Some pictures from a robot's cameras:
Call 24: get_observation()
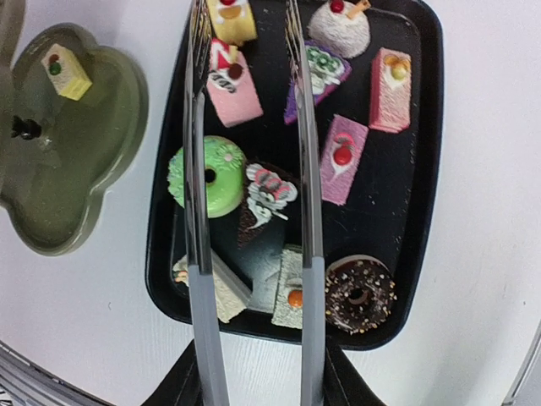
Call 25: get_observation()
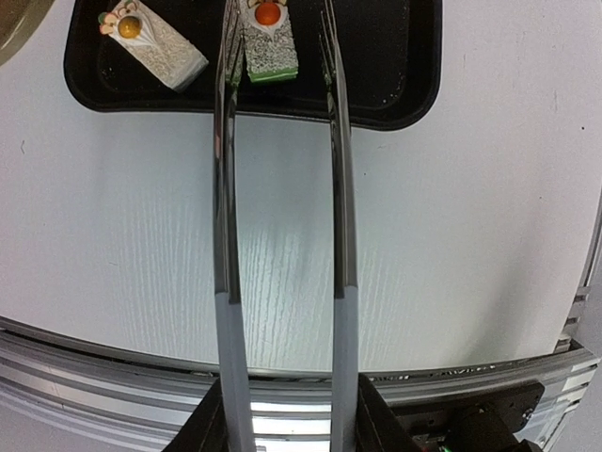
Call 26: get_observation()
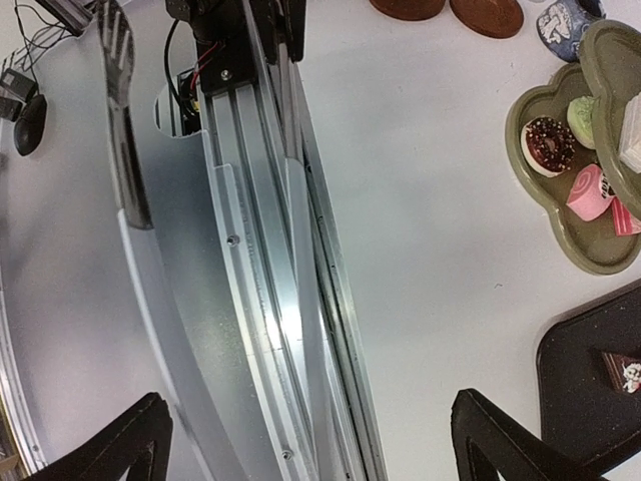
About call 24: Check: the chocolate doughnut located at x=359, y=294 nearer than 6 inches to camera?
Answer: No
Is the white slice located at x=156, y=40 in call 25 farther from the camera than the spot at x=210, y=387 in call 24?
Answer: Yes
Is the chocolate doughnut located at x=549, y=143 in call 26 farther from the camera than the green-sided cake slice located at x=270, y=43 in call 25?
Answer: Yes
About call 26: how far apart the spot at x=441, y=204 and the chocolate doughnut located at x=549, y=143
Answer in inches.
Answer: 5.8
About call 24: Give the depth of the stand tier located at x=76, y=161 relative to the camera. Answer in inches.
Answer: 10.6
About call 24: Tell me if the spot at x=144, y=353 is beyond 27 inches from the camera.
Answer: No
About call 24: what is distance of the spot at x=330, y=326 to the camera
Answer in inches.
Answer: 9.8
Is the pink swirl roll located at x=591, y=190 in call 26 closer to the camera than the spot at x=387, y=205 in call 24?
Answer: No
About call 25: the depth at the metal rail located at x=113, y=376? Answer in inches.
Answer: 8.9
